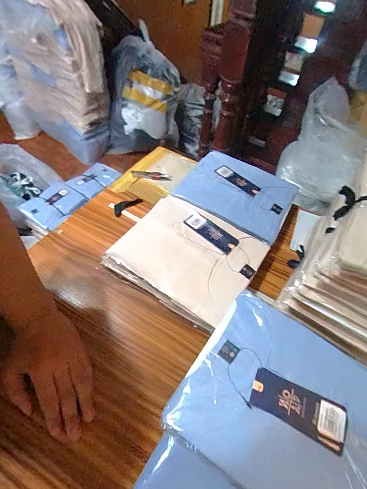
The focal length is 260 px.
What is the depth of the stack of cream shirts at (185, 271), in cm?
52.5
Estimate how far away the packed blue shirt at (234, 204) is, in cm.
63.9
